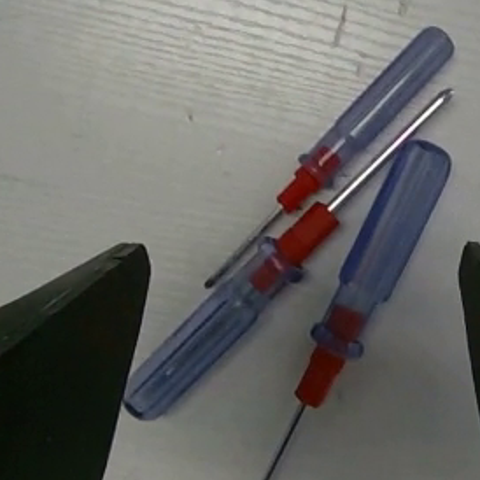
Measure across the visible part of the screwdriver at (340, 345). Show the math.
Physical size ≈ 2.0 cm
Endpoints: (312, 331), (361, 355)
Size in the image = √((361 − 312)² + (355 − 331)²) = 55 px
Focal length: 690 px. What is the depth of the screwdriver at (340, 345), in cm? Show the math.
Depth = focal length × physical size ÷ size in the image = 690 × 2.0 ÷ 55 = 25.1 cm
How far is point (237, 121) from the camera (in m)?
0.256
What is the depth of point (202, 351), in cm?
24.7
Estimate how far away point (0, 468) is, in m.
0.086
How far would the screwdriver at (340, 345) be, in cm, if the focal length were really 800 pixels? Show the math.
Depth = focal length × physical size ÷ size in the image = 800 × 2.0 ÷ 55 = 29.1 cm
